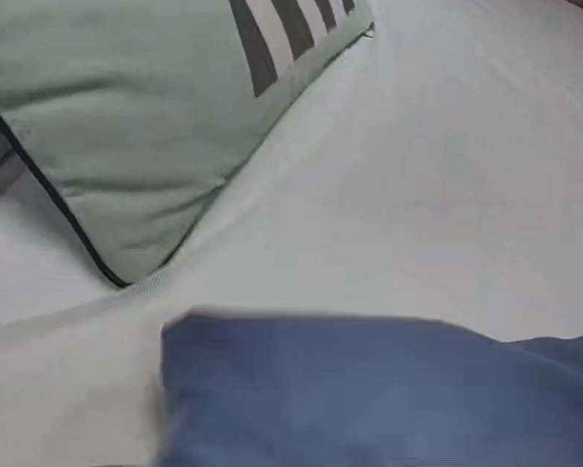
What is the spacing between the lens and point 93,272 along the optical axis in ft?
0.640

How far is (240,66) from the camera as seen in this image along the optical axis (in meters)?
0.225

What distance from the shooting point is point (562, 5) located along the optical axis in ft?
2.585

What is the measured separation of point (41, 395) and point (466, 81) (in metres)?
0.426

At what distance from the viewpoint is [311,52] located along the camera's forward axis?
0.281 meters

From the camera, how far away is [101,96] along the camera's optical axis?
178mm

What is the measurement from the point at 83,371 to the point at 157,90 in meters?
0.138

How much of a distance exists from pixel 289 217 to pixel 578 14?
1.006 meters

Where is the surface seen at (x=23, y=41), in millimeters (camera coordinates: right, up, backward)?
(-120, 92, -156)

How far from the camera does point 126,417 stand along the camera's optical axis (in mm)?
157

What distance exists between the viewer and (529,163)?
12.10 inches

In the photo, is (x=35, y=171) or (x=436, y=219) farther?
(x=436, y=219)

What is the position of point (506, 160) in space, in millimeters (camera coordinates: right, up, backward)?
(169, 62, -304)

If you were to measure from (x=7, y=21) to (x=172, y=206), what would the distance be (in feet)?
0.408

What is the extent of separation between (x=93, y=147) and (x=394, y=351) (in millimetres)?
163

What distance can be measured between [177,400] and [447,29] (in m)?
0.519

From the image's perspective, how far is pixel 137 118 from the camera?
18.9cm

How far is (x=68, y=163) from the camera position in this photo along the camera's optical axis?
0.571ft

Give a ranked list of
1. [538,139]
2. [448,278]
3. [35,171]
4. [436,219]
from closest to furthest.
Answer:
1. [35,171]
2. [448,278]
3. [436,219]
4. [538,139]

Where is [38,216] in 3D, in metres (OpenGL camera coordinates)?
(-0.145, 0.014, -0.215)

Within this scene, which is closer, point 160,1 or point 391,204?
point 160,1

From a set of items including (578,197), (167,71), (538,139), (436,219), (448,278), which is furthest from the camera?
(538,139)

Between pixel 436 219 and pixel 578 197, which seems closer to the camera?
pixel 436 219
